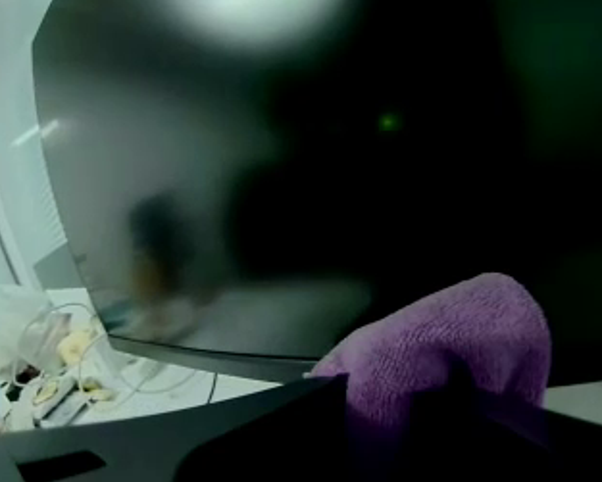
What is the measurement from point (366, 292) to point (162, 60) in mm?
139

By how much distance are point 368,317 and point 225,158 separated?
8.9 cm

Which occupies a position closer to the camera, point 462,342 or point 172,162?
point 462,342

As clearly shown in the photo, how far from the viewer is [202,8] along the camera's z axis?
4.06 inches

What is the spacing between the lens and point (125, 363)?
443mm

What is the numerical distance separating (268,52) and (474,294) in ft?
0.356

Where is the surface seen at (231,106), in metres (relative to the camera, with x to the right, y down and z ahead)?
(-0.029, -0.053, 0.112)

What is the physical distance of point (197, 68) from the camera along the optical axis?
114 mm

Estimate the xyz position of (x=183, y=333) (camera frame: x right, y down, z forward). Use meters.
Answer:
(-0.081, 0.061, 0.196)

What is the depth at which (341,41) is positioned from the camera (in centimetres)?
8.2

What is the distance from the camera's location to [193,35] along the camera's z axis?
0.110 meters

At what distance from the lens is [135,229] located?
6.97 inches

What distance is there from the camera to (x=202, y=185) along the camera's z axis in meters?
0.134

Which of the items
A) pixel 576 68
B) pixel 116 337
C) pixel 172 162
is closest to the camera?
pixel 576 68

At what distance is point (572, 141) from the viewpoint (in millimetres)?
57

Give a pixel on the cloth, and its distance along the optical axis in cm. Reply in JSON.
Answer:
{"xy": [427, 385], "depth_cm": 7.4}

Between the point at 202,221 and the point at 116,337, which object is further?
the point at 116,337
